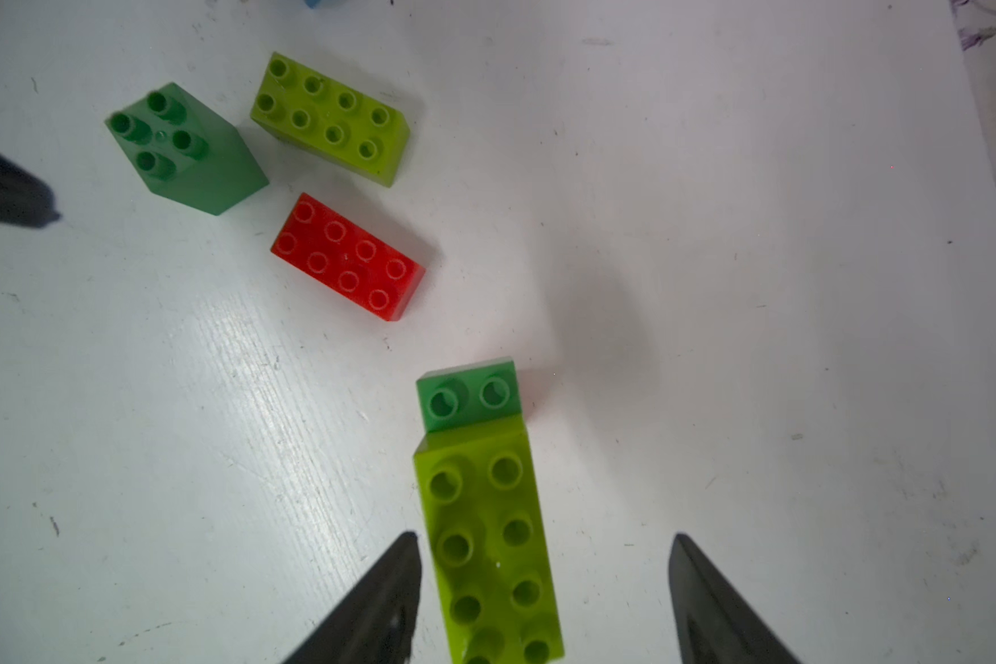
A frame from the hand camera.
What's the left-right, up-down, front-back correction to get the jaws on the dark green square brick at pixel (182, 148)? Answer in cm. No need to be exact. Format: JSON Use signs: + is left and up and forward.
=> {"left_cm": 15, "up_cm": 8, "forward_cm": 11}
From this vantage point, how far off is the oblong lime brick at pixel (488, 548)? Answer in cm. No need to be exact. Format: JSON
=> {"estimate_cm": 10}
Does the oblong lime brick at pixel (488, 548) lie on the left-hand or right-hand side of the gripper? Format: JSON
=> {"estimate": "left"}
